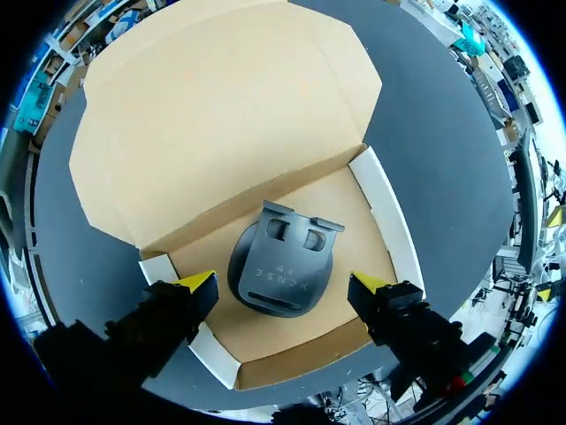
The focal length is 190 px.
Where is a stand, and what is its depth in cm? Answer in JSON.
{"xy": [281, 266], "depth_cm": 12.5}
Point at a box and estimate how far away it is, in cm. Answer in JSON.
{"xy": [389, 230], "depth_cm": 13.5}
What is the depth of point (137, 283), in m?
0.140
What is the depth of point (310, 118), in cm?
10.4
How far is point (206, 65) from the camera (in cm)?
8.3
